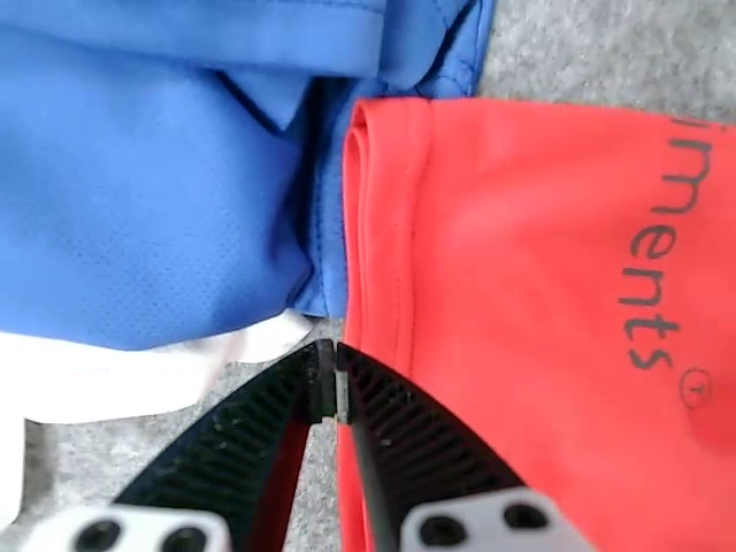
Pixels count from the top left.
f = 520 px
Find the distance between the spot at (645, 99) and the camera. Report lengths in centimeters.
~14.8 cm
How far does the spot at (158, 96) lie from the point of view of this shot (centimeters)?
~10.3 cm
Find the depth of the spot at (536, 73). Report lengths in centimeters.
~14.7 cm
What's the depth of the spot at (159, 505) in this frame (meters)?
~0.076 m
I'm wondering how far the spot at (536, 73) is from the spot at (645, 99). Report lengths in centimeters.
~3.2 cm
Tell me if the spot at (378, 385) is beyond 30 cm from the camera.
nope
